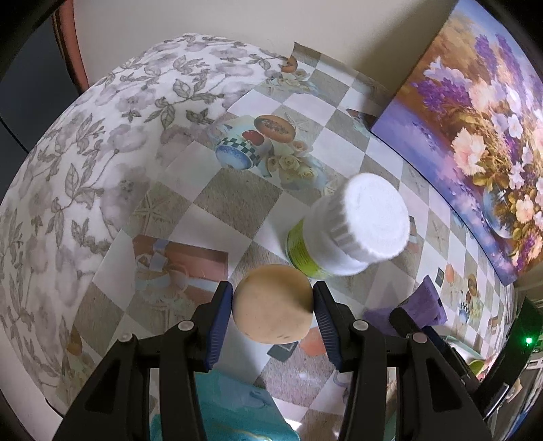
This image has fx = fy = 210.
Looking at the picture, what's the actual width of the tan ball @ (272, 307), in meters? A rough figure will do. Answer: 0.04 meters.
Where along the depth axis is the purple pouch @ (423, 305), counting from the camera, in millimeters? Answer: 165 millimeters.
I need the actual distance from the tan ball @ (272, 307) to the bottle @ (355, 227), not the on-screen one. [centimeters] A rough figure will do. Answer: 6 centimeters.
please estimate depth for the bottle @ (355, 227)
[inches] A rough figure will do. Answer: 4 inches.
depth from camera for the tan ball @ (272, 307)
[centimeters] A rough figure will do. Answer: 11 centimeters.
